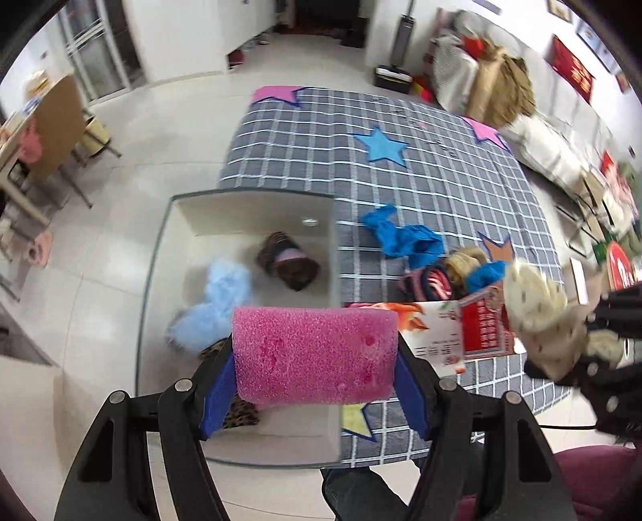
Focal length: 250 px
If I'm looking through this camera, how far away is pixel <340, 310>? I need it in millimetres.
105 millimetres.
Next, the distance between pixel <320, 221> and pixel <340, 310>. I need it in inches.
9.4 inches.
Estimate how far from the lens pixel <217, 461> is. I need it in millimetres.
164 millimetres.
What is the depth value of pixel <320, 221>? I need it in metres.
0.327 metres.
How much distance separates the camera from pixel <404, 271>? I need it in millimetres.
352 millimetres.
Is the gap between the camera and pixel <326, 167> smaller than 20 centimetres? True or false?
False.
